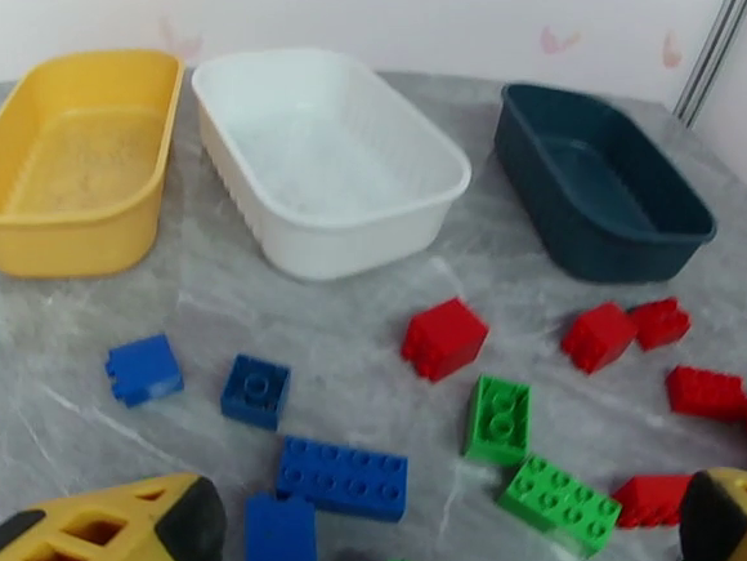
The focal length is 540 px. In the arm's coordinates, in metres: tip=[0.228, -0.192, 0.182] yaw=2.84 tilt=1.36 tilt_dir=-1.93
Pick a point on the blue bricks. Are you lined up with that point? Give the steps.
Blue bricks: pixel (341, 477)
Going straight down, the gripper lands: below the image
Offset right in the image ≈ -0.014 m
Offset up in the image ≈ 0.074 m
Image right, in the arm's axes = (cos(yaw), sin(yaw)) = (cos(2.84), sin(2.84)) = (-0.955, 0.297)
Image up, in the arm's axes = (-sin(yaw), cos(yaw)) = (-0.297, -0.955)
Move = offset right * image right + offset up * image up = -0.014 * (-0.955, 0.297) + 0.074 * (-0.297, -0.955) = (-0.009, -0.075) m
Target = tip + move = (0.228, -0.192) + (-0.009, -0.075) = (0.219, -0.267) m
Distance to move = sqrt((-0.009)^2 + (-0.075)^2) = 0.076 m
Lined up (within 0.02 m)? 0.076 >= 0.02, so no
